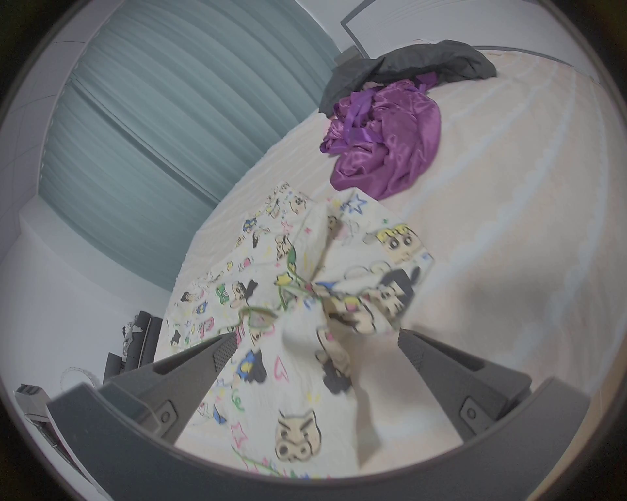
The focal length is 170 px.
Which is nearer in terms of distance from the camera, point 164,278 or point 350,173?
point 350,173

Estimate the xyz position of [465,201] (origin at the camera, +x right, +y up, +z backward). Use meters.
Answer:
(0.137, 0.044, -0.115)

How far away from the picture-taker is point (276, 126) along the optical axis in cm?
117.4

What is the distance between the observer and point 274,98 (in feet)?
3.373

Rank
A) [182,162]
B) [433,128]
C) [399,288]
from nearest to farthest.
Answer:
[399,288], [433,128], [182,162]

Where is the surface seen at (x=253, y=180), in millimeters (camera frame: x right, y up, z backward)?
(-270, 320, -718)

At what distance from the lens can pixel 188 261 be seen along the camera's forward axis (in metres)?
0.851

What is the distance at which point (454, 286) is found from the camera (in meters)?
0.096

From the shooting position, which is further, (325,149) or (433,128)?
(325,149)

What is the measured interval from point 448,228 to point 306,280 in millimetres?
140

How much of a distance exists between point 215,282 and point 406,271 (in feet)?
1.268

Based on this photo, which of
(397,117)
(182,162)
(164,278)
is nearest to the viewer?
(397,117)

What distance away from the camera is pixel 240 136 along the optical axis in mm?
1145

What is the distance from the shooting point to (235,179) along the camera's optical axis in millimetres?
1353

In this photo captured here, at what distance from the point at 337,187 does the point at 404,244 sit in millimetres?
113

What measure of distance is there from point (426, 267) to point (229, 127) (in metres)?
1.576

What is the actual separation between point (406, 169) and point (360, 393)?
0.216m

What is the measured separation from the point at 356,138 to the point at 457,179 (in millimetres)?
152

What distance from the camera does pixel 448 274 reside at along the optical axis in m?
0.102

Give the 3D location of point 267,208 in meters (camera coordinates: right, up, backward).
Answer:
(-0.106, 0.098, -0.387)

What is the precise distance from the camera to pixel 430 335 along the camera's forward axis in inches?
3.57

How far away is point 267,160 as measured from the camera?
81.0 cm

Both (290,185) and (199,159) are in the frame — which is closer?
(290,185)
